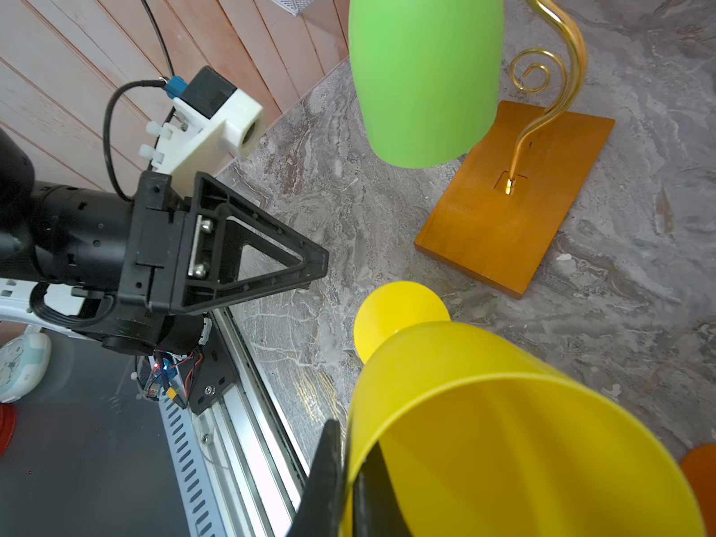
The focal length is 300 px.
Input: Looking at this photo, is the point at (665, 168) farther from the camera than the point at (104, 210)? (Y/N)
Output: Y
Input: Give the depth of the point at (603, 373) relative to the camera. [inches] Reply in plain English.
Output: The camera depth at the point at (603, 373) is 10.8 in.
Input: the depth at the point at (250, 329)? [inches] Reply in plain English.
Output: Measured from the camera, the point at (250, 329) is 15.7 in away.
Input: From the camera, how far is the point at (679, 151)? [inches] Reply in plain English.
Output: From the look of it, the point at (679, 151) is 12.8 in from the camera.
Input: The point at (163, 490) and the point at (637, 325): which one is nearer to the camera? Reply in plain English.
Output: From the camera's viewpoint, the closer of the point at (163, 490) and the point at (637, 325) is the point at (637, 325).
